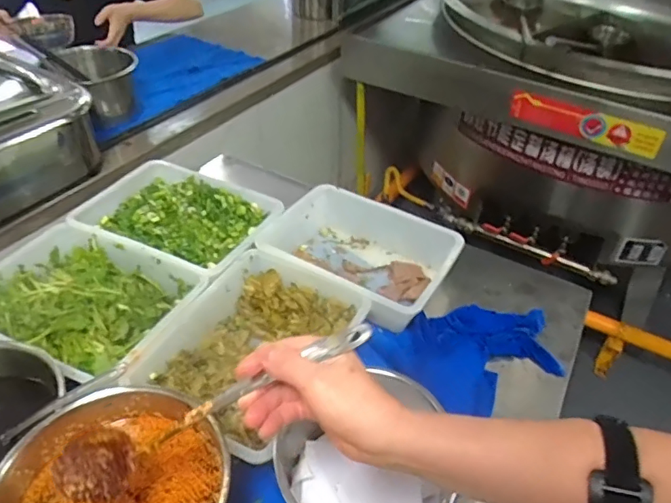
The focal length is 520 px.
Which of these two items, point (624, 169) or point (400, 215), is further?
point (624, 169)

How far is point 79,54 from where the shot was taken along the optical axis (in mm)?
1131

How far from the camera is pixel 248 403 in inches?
15.15

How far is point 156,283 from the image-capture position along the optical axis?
773 mm

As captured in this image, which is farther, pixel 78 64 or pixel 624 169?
pixel 624 169

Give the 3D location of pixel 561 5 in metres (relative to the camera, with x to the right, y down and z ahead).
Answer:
(0.647, -0.703, 1.466)

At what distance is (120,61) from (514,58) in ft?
3.081

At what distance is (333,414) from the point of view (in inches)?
13.79

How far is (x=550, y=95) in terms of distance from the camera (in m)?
1.290

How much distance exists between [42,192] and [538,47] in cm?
108.9

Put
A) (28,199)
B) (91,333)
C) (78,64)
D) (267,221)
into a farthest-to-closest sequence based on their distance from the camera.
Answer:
1. (78,64)
2. (28,199)
3. (267,221)
4. (91,333)

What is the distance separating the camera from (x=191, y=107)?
128.0 centimetres

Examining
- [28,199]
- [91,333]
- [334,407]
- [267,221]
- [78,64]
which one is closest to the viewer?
[334,407]

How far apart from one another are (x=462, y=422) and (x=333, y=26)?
152.7 centimetres

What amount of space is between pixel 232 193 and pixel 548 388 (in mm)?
570

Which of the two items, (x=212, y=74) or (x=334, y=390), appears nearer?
(x=334, y=390)

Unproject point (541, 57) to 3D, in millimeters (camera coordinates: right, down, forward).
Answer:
(485, -457, 1210)

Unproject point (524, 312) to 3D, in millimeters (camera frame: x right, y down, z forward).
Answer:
(302, 97, 822)

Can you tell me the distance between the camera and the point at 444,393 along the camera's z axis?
68.8 cm

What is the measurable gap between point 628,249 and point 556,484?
1418 mm

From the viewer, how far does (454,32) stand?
1559 millimetres

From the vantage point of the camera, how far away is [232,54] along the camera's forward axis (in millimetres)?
1479

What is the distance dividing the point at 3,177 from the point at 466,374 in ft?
2.827
